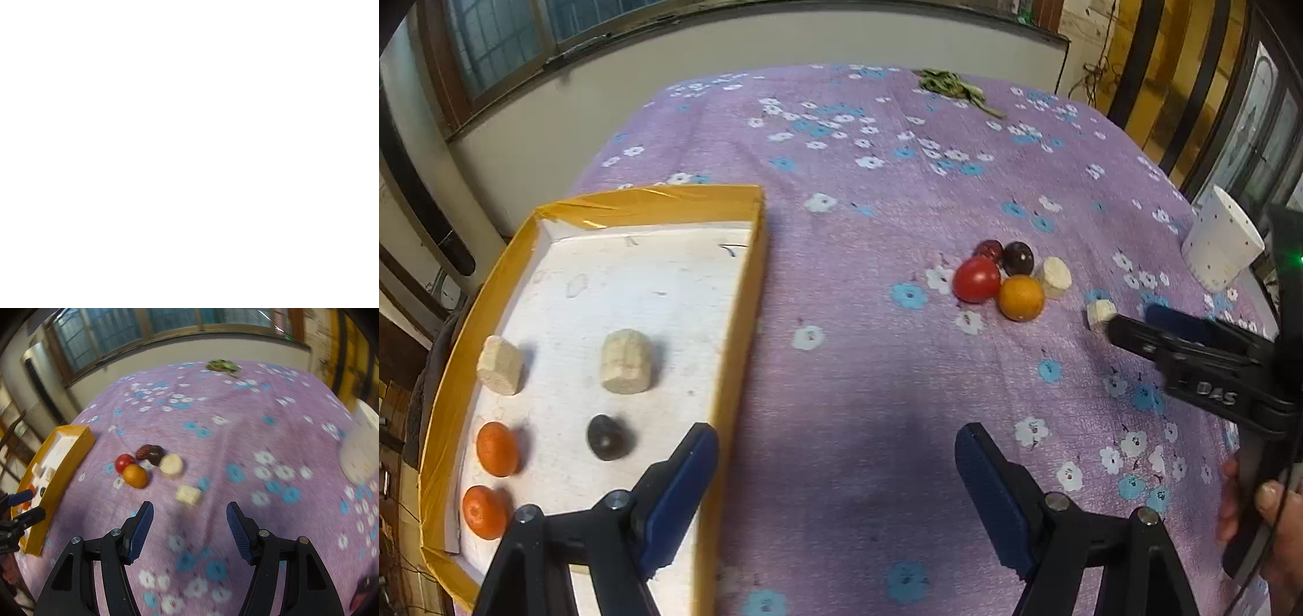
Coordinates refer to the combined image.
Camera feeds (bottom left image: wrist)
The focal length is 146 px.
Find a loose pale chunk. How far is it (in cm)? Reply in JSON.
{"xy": [188, 495], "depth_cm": 14.2}
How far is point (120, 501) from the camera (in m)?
0.17
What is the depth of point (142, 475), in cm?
16.6
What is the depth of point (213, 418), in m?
0.23
